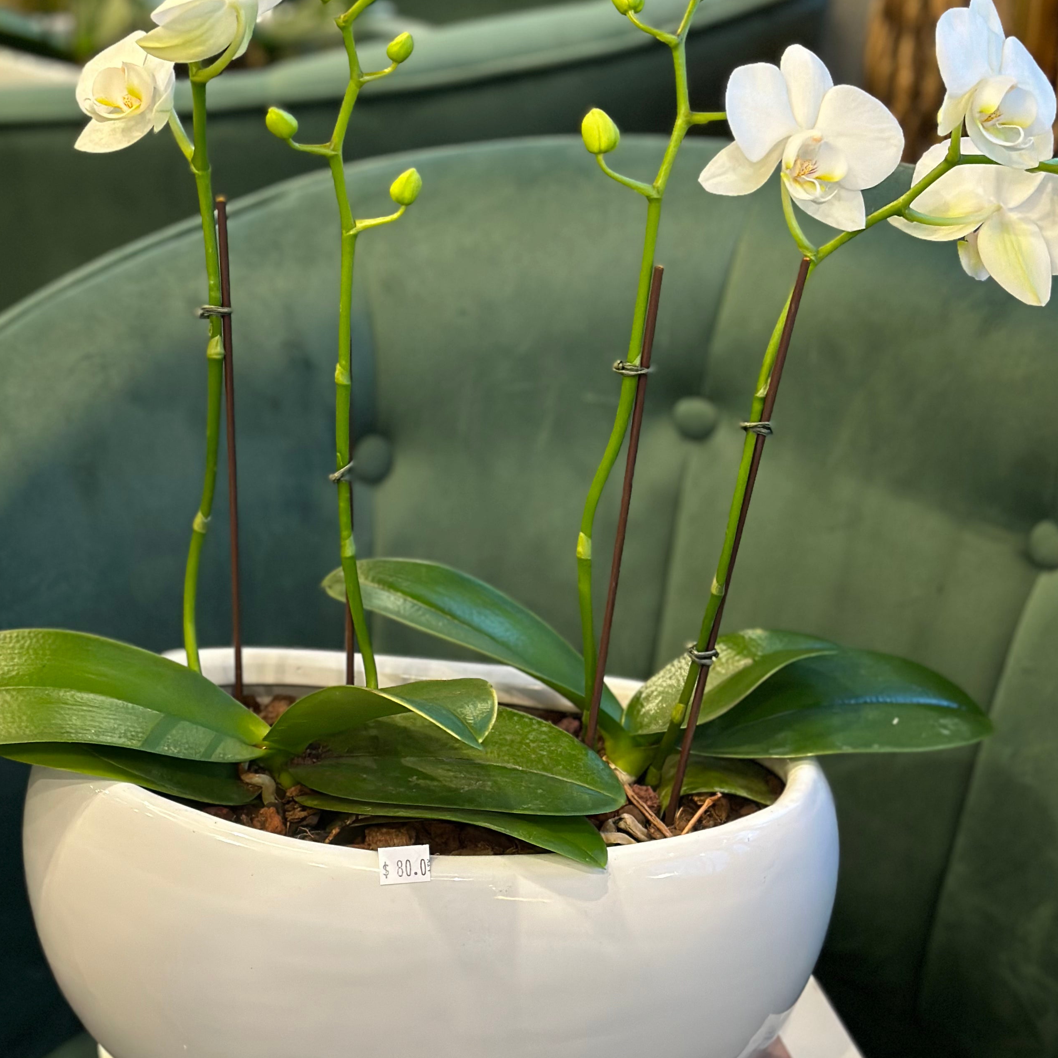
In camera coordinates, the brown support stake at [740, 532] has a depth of 95.9 centimetres.
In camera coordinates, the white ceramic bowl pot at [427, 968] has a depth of 91.9 centimetres.
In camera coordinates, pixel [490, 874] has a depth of 92.7 centimetres.
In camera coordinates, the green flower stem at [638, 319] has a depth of 92.7 centimetres.
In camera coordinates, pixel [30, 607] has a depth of 114.9 centimetres.
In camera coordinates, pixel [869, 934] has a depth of 122.8 centimetres.
